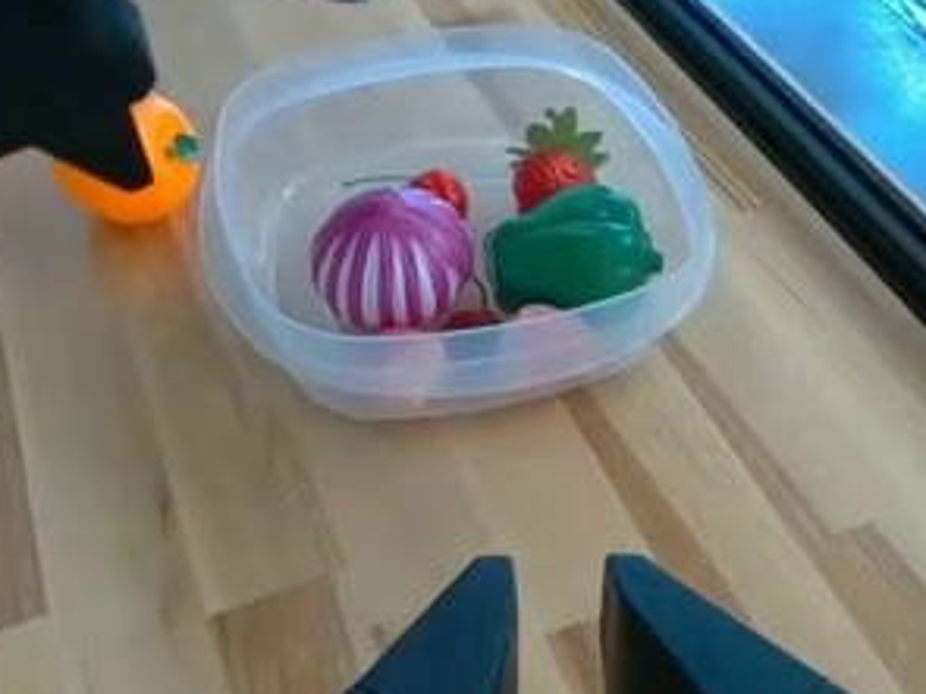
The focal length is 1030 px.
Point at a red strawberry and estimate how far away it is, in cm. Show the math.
Pixel: (563, 155)
Endpoints: (515, 170), (598, 135)
Span in the image = sqrt((598 - 515)^2 + (170 - 135)^2) = 90 px
Actual span ≈ 3.4 cm
Distance from the camera = focal length * actual span / span in the image = 1030 * 3.4 / 90 = 38.9 cm
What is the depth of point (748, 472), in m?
0.338
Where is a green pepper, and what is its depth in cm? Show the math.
Pixel: (569, 252)
Endpoints: (490, 276), (642, 225)
Span in the image = sqrt((642 - 490)^2 + (276 - 225)^2) = 160 px
Actual span ≈ 5.5 cm
Distance from the camera = focal length * actual span / span in the image = 1030 * 5.5 / 160 = 35.4 cm
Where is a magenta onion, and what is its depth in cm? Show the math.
Pixel: (397, 246)
Endpoints: (311, 264), (474, 253)
Span in the image = sqrt((474 - 311)^2 + (264 - 253)^2) = 163 px
Actual span ≈ 5.6 cm
Distance from the camera = focal length * actual span / span in the image = 1030 * 5.6 / 163 = 35.4 cm
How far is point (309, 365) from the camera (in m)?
0.326
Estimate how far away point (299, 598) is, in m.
0.309
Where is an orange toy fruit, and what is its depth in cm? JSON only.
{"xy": [180, 152], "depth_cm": 39.8}
